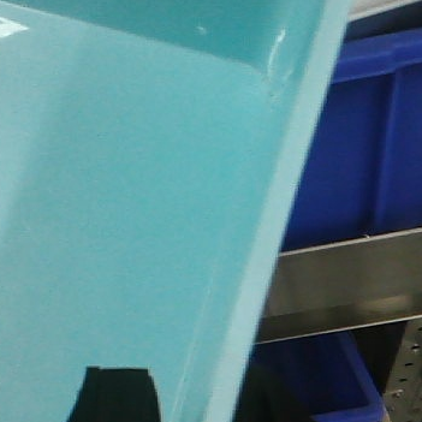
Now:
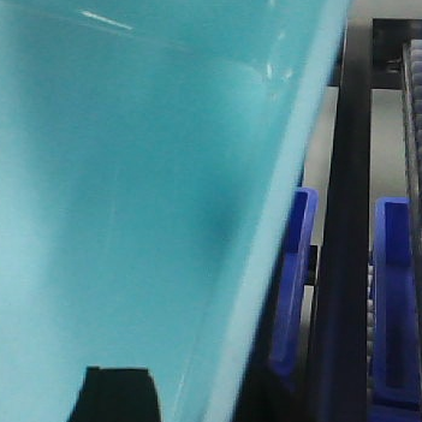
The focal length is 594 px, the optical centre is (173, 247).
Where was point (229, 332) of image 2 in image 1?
[230, 335]
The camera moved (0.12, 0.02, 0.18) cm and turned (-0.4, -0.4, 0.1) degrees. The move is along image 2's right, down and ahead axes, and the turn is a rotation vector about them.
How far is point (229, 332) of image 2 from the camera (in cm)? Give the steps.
Match in image 1: (230, 335)
Lens distortion: small
With the camera's turn undone = (230, 335) rotated by (0.4, 0.4, -0.1) degrees = (234, 331)
Parallax in x = 234 - 229 = 5 px, too small to triangulate
Depth by eye: about 10.2 cm
